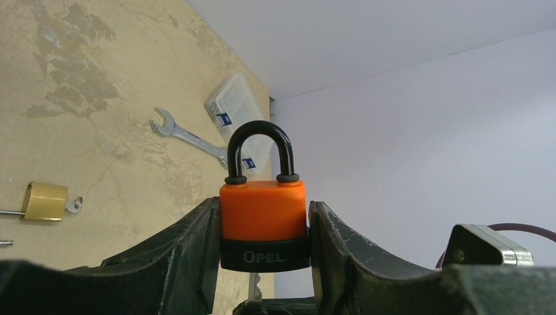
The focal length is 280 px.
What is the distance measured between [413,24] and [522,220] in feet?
1.62

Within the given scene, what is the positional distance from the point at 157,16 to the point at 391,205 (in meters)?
0.65

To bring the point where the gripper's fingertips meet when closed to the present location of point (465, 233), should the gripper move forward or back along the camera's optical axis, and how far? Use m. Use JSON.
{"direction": "forward", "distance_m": 0.042}

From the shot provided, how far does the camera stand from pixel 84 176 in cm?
32.5

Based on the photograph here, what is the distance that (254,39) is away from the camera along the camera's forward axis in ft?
2.22

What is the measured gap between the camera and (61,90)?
0.32 meters

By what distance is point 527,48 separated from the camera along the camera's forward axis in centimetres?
68.9

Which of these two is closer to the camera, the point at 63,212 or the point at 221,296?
the point at 63,212

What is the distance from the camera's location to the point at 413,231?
0.67 m

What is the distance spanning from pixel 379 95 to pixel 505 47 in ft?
1.05

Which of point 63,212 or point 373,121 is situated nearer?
point 63,212

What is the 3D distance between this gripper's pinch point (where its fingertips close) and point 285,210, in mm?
25

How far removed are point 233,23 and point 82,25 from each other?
0.34 metres

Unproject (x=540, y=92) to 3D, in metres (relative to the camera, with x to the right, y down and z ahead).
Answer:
(0.602, -0.156, 0.650)

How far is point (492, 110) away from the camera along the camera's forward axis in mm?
678

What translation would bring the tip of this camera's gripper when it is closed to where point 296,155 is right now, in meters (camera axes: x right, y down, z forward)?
(0.049, -0.036, 0.706)

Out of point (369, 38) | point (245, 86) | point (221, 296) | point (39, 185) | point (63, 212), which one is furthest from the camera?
point (369, 38)

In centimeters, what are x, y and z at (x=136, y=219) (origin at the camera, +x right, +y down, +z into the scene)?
(-19.8, 8.1, 38.0)

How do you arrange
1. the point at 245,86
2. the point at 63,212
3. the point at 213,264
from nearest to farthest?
the point at 213,264 → the point at 63,212 → the point at 245,86

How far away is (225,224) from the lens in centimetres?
12.8

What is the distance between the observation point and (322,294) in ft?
0.33

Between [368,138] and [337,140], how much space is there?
8.6 centimetres

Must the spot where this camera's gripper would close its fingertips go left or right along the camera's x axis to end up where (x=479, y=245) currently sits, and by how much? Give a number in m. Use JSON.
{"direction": "right", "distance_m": 0.135}

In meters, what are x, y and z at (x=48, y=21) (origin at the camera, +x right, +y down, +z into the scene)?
(-0.264, -0.156, 0.314)

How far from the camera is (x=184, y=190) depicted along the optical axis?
0.47m

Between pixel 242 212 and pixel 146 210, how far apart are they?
0.33 metres
